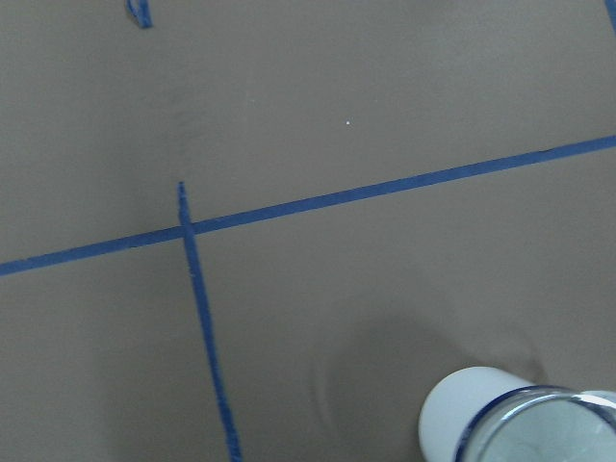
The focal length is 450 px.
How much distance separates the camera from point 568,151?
374 mm

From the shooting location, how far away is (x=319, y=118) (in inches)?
14.82

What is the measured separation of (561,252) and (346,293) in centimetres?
17.9

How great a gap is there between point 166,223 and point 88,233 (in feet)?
0.213

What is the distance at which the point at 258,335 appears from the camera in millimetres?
358

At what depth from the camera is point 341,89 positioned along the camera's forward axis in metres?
0.379

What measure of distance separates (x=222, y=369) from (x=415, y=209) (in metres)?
0.202

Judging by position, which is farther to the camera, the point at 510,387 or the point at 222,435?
the point at 222,435

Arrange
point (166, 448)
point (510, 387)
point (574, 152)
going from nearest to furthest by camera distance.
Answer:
point (510, 387) → point (166, 448) → point (574, 152)

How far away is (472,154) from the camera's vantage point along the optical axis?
0.374m

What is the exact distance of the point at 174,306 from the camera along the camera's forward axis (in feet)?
1.181

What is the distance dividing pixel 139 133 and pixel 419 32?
0.833ft

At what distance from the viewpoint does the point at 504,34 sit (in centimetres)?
38.5

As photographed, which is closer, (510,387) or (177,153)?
(510,387)

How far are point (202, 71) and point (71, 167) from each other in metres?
0.136

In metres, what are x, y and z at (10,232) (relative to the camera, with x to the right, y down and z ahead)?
(-0.245, 0.000, 0.366)

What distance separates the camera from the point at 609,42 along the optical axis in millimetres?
384

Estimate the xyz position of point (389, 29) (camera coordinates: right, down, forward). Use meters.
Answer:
(0.070, -0.176, 0.385)

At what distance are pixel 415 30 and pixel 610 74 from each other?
0.564 ft

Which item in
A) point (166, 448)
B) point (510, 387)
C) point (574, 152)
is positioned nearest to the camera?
point (510, 387)

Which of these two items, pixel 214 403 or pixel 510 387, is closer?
pixel 510 387

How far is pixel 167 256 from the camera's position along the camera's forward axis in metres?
0.364

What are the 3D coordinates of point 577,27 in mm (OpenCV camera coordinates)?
(234, -178, 385)
